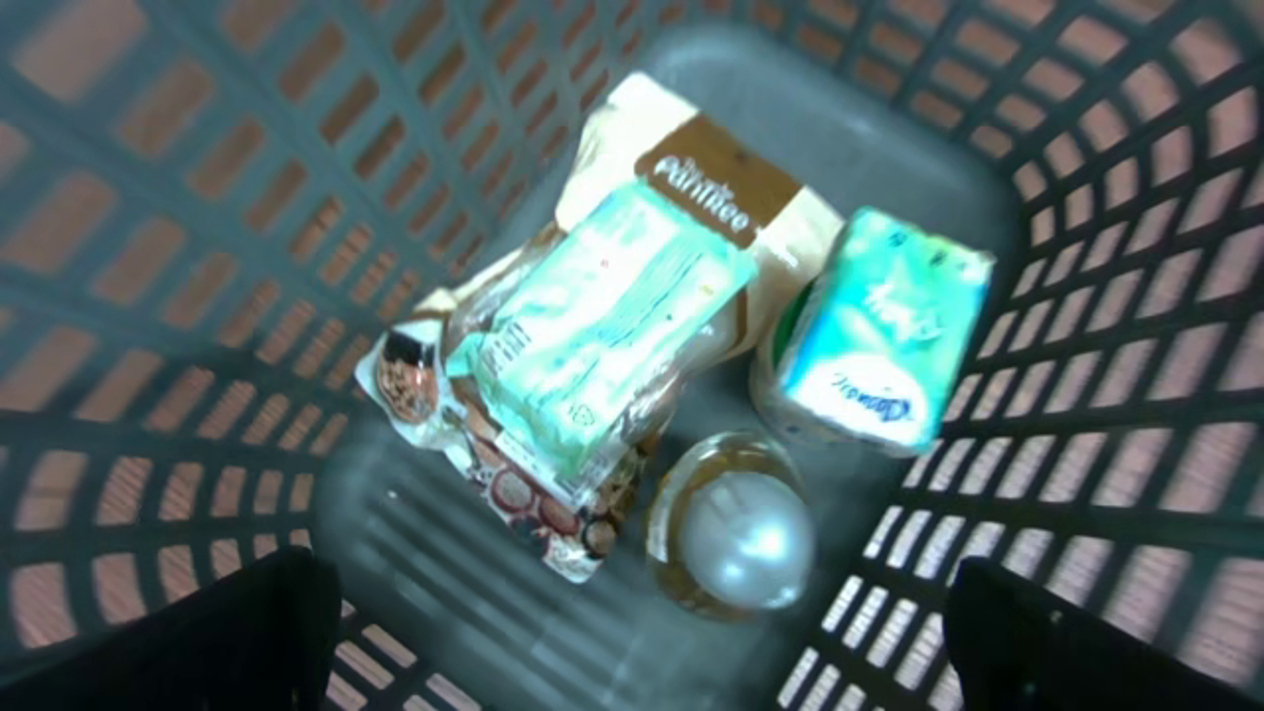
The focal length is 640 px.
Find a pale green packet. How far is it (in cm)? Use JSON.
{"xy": [599, 318], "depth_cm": 27.7}
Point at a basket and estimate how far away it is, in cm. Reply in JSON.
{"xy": [283, 158], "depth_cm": 19.2}
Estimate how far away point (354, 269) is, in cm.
25.0
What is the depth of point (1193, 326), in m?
0.19
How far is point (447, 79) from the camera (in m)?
0.23
